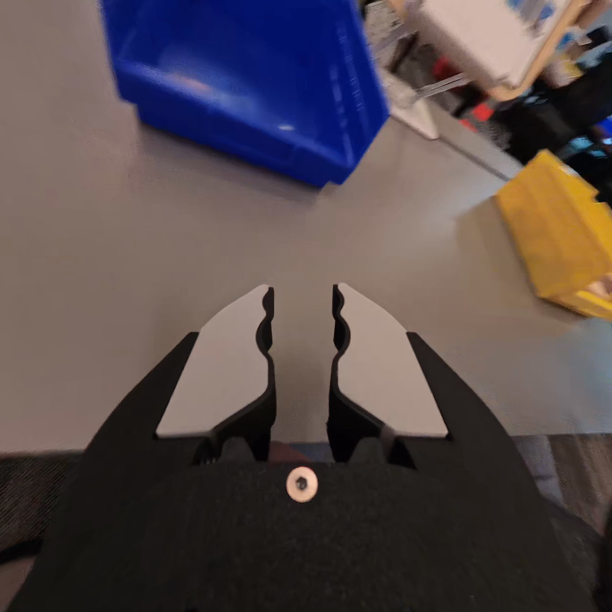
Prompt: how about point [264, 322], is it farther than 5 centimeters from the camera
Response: yes

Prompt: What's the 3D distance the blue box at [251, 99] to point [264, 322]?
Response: Roughly 33.9 centimeters.

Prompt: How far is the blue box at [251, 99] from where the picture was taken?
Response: I'd say 31.3 centimeters.

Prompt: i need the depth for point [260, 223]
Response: Estimated at 24.2 centimeters.

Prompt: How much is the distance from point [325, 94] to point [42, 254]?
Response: 35.4 centimeters or so.

